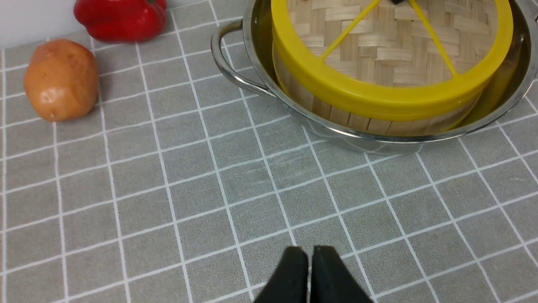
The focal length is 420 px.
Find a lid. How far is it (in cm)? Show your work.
Location: (388, 59)
Opposite edges: (282, 59), (502, 59)
Size in pixels = 502 - 282 = 220 px
True size: about 19.0 cm
Depth = focal length * true size / size in pixels = 420 * 19.0 / 220 = 36.3 cm
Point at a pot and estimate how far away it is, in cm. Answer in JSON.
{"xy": [506, 89], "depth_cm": 38.1}
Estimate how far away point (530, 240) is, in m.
0.374
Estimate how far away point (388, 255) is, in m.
0.364
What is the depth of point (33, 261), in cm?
35.5
